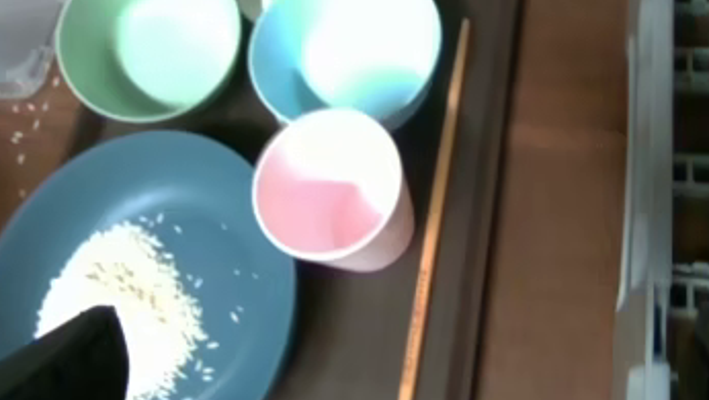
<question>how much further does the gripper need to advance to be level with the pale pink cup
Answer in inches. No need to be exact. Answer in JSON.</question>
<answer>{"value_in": 11}</answer>
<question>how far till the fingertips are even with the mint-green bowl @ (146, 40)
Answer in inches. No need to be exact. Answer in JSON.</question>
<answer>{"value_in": 15}</answer>
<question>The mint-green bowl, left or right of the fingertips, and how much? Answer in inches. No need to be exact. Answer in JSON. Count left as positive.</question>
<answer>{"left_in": 7}</answer>
